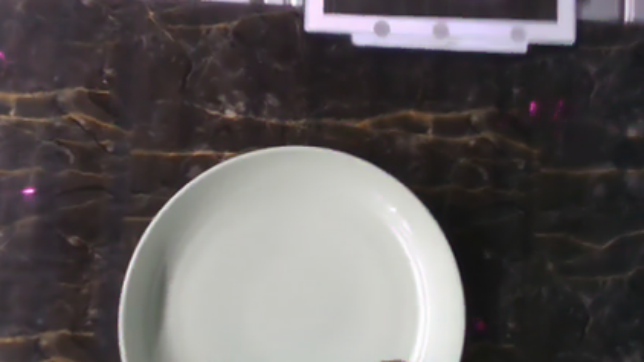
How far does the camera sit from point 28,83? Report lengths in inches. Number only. 16.5
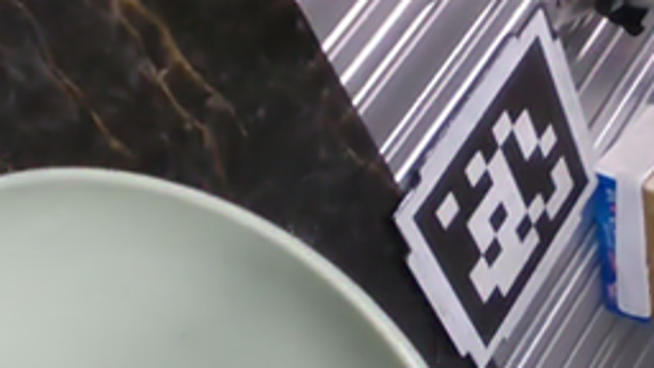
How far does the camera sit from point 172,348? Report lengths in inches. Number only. 8.0
